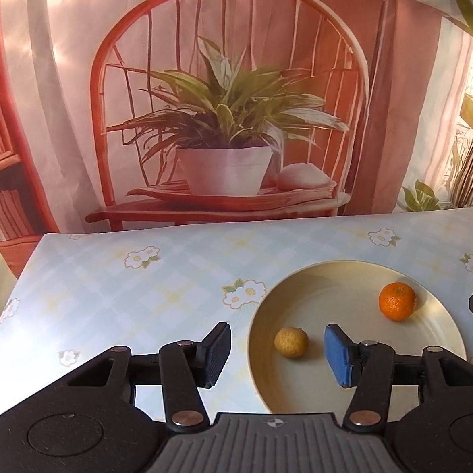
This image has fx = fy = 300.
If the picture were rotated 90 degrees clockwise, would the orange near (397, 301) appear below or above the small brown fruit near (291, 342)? Below
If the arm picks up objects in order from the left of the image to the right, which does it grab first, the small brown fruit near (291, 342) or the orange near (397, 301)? The small brown fruit
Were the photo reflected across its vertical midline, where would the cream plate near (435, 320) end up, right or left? Left
